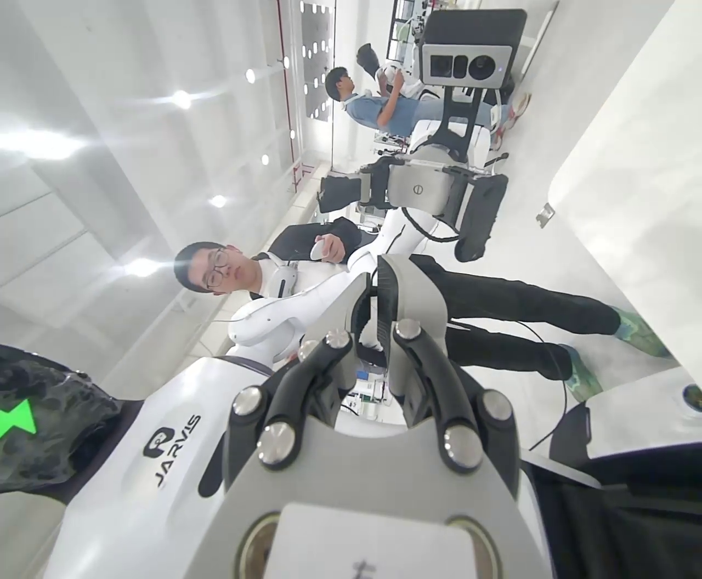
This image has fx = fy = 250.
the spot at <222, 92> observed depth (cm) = 427
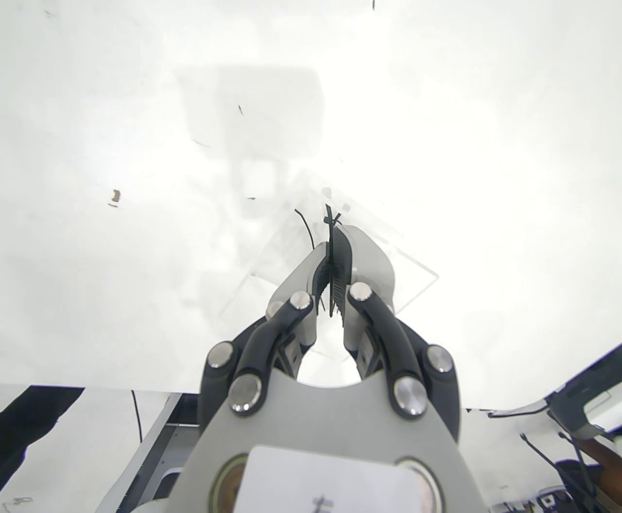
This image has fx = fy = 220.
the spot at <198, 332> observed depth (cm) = 18
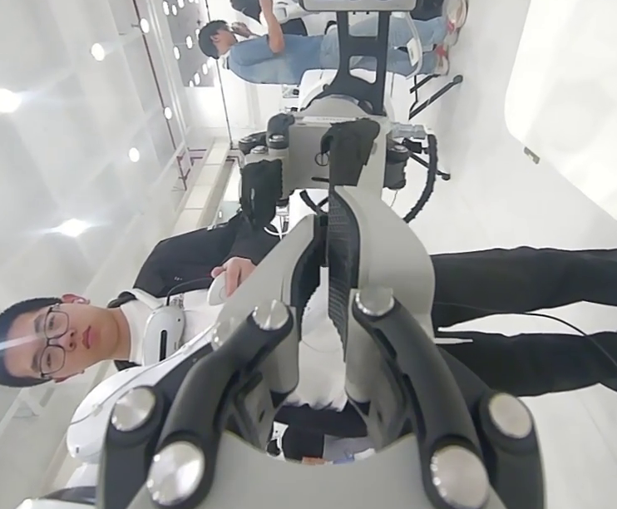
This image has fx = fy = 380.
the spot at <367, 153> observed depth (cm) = 18
